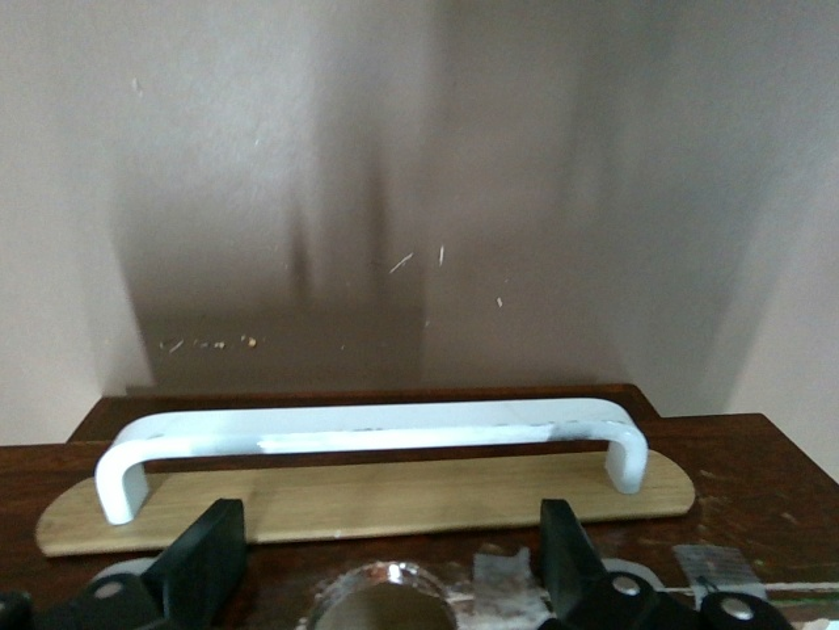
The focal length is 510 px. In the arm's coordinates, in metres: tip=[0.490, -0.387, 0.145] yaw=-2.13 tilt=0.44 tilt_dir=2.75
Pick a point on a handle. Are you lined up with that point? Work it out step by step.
Handle: at (369, 431)
Going straight down, the gripper lands at: (383, 295)
Gap right in the image ≈ -0.005 m
Gap up in the image ≈ 0.025 m (measured parallel to the ground, though from here the point appears below the landing spot)
Image right, in the arm's axes = (cos(yaw), sin(yaw)) = (cos(-2.13), sin(-2.13)) = (-0.531, -0.848)
Image up, in the arm's axes = (-sin(yaw), cos(yaw)) = (0.848, -0.531)
Move = gap right × image right + gap up × image up = -0.005 × (-0.531, -0.848) + 0.025 × (0.848, -0.531) = (0.024, -0.009) m
Target = tip + move = (0.490, -0.387) + (0.024, -0.009) = (0.514, -0.396) m
Distance to move = √(0.024² + (-0.009)²) = 0.026 m
Lined up (within 0.02 m)? 0.026 ≥ 0.02, so no
